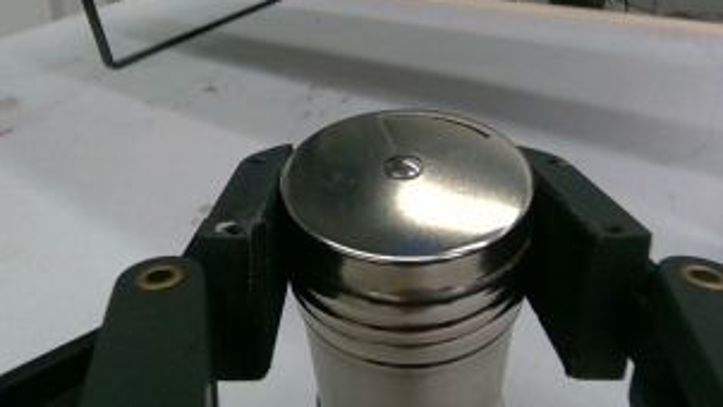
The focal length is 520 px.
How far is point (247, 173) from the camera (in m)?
0.091
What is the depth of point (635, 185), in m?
0.240
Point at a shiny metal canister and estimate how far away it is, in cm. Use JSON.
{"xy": [405, 266], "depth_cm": 6.9}
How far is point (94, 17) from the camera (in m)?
0.401
